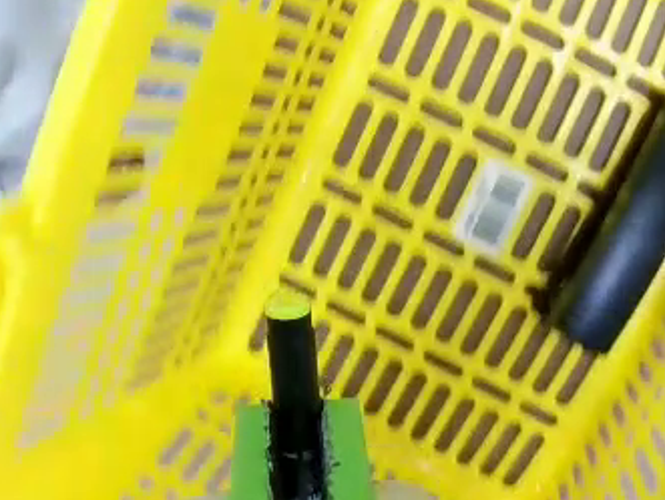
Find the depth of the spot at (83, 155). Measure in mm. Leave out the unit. 193
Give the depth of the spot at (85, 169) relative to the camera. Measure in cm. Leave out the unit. 19.8
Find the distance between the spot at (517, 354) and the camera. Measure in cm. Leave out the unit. 35.1
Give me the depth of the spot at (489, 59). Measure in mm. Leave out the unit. 330
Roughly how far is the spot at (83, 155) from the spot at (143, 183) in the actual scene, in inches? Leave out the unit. 1.5
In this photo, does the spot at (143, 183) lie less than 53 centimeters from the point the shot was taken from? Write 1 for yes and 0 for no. 1
